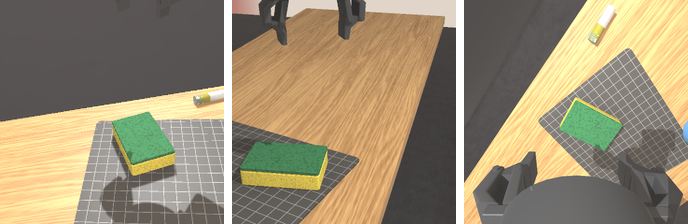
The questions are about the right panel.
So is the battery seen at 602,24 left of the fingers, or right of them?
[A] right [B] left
A
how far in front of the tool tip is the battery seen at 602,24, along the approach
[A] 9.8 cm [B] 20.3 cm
B
